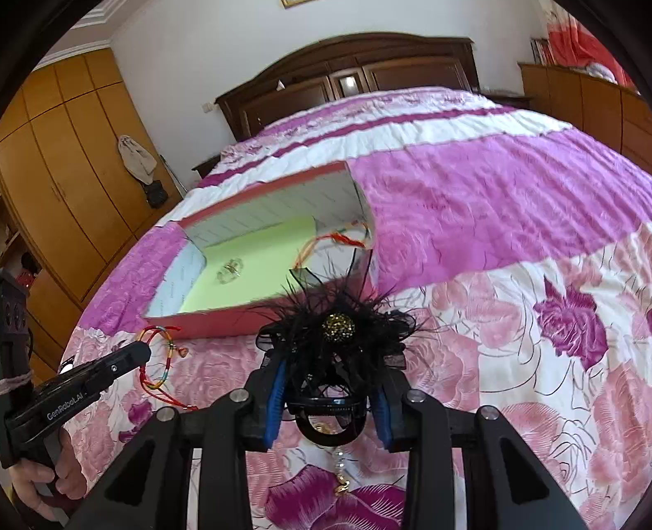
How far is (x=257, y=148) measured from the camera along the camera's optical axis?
1.222 m

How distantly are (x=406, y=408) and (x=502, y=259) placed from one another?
0.193 meters

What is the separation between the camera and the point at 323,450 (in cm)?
13.0

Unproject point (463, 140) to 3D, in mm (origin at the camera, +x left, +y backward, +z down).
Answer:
(-305, -458, -285)

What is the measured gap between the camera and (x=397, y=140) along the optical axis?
0.558 metres

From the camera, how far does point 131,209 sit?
5.472ft

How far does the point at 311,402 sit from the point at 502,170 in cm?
41.7

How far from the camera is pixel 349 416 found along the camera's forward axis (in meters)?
0.090

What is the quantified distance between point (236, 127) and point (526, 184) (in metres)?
2.106

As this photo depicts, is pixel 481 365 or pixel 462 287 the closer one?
pixel 481 365

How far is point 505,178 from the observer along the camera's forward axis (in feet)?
0.950

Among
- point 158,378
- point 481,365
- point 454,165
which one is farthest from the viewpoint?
point 454,165

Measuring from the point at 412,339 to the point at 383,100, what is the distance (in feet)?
4.397

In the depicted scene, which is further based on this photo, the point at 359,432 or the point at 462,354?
the point at 462,354

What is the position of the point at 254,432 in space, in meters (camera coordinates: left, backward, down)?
(0.020, -0.058, 0.047)

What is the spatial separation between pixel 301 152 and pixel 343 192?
48.3 cm

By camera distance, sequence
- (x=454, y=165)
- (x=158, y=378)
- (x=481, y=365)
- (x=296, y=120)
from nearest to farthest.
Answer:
(x=481, y=365) → (x=158, y=378) → (x=454, y=165) → (x=296, y=120)

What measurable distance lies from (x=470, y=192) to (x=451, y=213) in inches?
2.41

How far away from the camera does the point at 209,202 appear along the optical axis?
2.237ft

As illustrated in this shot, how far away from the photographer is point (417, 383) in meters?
0.146

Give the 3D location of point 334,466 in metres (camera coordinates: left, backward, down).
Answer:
(-0.005, -0.120, 0.123)

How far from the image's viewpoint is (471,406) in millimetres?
119

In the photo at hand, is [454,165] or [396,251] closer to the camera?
[396,251]
